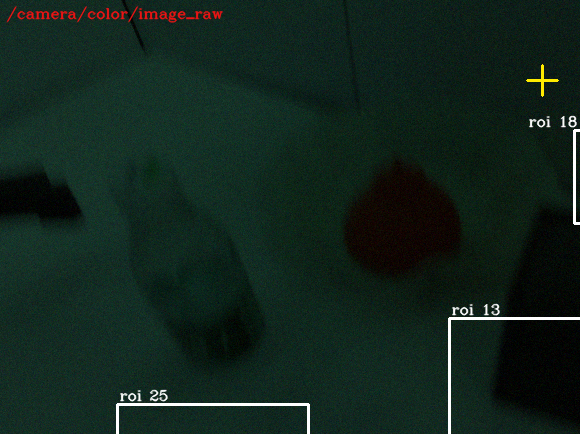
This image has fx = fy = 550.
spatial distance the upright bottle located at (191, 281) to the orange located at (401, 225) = 0.158m.
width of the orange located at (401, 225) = 0.081m.
